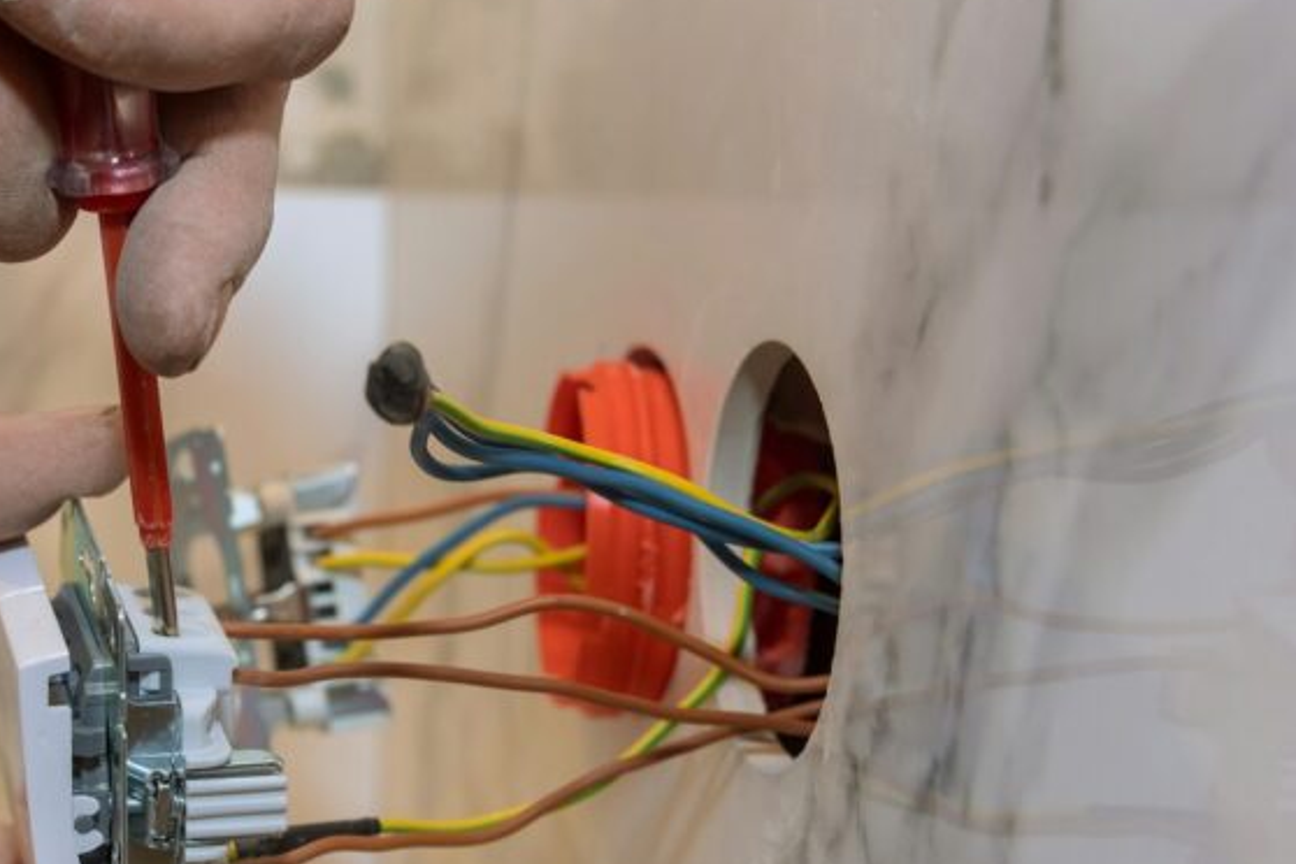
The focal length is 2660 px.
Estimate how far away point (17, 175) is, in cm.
44.2
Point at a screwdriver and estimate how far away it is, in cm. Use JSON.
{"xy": [117, 193], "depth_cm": 43.4}
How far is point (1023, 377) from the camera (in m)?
0.400
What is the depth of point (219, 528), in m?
0.551
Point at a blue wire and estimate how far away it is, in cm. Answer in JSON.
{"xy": [618, 491], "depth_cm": 47.4}
